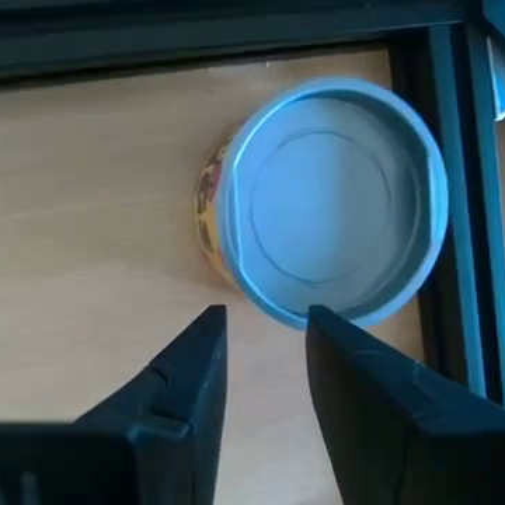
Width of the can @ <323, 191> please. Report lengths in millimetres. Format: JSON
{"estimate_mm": 67}

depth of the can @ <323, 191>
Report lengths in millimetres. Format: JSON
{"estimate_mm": 120}

